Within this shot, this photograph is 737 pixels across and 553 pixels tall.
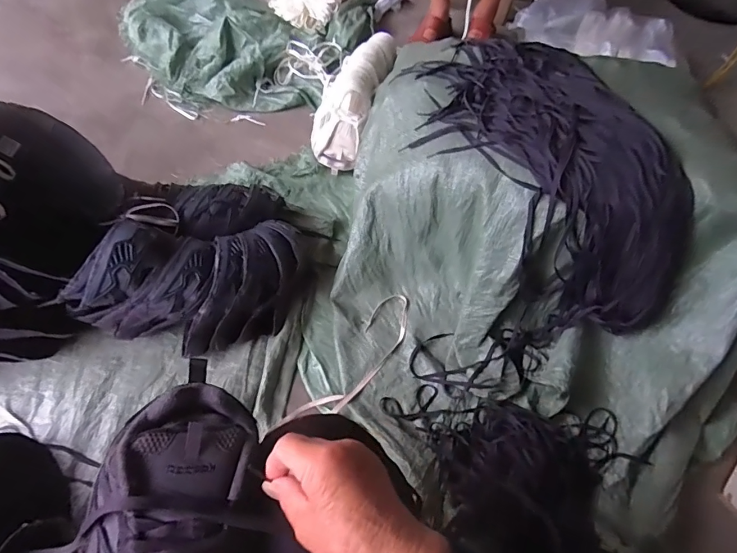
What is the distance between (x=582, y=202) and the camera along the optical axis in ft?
2.238

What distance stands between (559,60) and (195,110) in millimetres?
950

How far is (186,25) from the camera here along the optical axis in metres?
1.415

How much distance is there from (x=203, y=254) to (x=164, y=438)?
47.6 centimetres

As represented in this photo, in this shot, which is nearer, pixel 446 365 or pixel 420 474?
pixel 420 474

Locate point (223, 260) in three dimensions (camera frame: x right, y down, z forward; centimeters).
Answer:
(-25.4, -2.8, 75.1)

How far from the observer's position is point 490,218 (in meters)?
0.742

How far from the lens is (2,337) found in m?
0.699

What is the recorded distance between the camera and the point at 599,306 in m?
0.774

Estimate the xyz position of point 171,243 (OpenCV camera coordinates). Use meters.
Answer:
(-0.339, -0.057, 0.734)

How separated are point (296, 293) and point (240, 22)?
3.439 feet

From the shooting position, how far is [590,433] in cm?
80.1

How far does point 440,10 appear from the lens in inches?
55.20

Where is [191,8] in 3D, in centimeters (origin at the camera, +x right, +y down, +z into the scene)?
(-59.2, -89.6, 143.3)

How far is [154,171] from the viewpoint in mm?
1098

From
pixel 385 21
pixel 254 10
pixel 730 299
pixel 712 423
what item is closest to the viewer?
pixel 730 299

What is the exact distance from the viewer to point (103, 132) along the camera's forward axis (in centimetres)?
116.3

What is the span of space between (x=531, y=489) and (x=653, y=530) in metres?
0.218

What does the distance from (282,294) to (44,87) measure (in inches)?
40.43

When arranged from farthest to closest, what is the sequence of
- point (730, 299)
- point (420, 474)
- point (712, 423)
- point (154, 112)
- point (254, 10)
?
point (254, 10) → point (154, 112) → point (712, 423) → point (730, 299) → point (420, 474)

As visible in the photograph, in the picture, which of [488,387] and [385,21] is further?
[385,21]

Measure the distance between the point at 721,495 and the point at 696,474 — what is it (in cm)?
4.5

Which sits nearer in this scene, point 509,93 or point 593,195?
point 593,195
